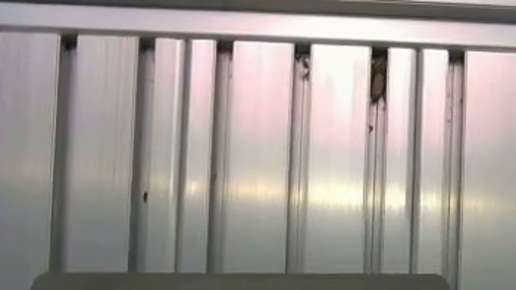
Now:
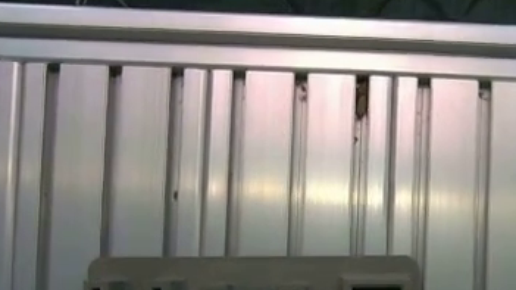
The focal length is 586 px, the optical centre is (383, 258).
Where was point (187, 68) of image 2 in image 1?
[159, 38]
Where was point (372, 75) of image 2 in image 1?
[392, 48]
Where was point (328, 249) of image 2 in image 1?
[336, 266]
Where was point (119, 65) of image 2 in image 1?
[74, 34]
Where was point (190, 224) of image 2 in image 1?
[163, 234]
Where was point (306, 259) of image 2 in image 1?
[308, 278]
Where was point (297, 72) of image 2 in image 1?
[298, 44]
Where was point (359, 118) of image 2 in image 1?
[375, 101]
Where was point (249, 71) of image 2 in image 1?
[237, 42]
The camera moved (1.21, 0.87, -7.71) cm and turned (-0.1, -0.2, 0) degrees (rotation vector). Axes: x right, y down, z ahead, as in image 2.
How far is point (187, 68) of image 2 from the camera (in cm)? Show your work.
In image 1: (159, 38)
Lens distortion: small
Corrected for the turn = (159, 38) rotated by (0.1, 0.2, 0) degrees = (161, 37)
Disparity in y = 37 − 68 = -31 px
Pixels from centre = 37 − 258 = -221 px
Depth = (focal length × move down − pixels from centre × move ahead) ÷ disparity = (586 × 0.87 − (-221) × (-7.71)) ÷ (-31) = (509.82 − 1703.91) ÷ (-31) = -1194.09 ÷ (-31) = 38.5 cm
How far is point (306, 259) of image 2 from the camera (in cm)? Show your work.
In image 1: (308, 278)
Lens distortion: small
Corrected for the turn = (308, 278) rotated by (0.1, 0.2, 0) degrees = (310, 277)
Disparity in y = 277 − 259 = 18 px
Pixels from centre = 277 − 258 = 19 px
Depth = (focal length × move down − pixels from centre × move ahead) ÷ disparity = (586 × 0.87 − 19 × (-7.71)) ÷ 18 = (509.82 − (-146.49)) ÷ 18 = 656.31 ÷ 18 = 36.5 cm
